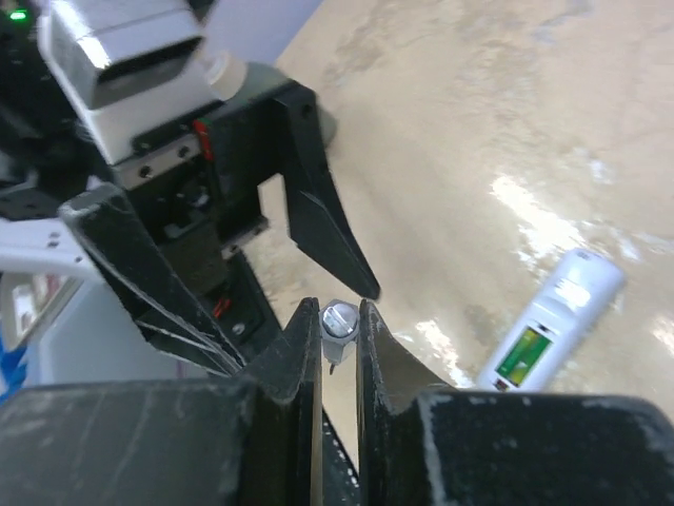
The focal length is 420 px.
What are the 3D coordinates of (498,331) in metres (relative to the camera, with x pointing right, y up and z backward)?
(0.133, -0.062, -0.357)

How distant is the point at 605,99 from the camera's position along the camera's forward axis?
1.165ft

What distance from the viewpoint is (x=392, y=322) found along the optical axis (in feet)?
1.37

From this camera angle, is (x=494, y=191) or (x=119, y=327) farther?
(x=119, y=327)

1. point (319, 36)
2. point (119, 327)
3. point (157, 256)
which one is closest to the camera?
point (157, 256)

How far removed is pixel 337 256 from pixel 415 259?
0.20 m

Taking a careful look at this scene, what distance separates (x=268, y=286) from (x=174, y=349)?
0.32m

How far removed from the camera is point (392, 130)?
0.48 meters

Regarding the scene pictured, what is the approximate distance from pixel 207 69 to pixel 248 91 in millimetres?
43

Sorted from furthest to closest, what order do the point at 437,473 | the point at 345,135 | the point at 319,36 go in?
the point at 319,36, the point at 345,135, the point at 437,473

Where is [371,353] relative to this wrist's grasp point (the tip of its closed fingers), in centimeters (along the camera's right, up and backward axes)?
(0.7, -0.3, 5.6)

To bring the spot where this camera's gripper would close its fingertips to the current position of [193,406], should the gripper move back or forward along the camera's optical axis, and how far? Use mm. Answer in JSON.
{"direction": "back", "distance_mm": 116}

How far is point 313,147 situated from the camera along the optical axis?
21.8cm

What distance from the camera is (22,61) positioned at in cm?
17.6

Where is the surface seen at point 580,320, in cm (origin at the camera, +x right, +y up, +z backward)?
(17.6, -4.6, -30.7)

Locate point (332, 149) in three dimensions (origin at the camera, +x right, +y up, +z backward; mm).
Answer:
(-17, 140, -528)

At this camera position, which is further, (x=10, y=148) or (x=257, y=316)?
(x=257, y=316)

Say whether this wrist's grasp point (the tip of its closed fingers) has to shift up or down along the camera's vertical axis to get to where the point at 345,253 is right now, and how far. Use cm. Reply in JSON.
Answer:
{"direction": "up", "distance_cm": 2.1}

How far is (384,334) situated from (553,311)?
0.26 meters

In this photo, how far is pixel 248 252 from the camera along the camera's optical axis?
56.8cm

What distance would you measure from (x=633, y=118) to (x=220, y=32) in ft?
1.81

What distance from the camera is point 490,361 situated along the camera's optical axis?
339mm

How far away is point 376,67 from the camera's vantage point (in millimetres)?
519

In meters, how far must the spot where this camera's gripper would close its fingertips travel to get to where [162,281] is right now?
0.08

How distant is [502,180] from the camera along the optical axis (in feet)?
1.28

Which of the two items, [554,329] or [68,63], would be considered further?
[554,329]

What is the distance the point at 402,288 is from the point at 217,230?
0.23 meters
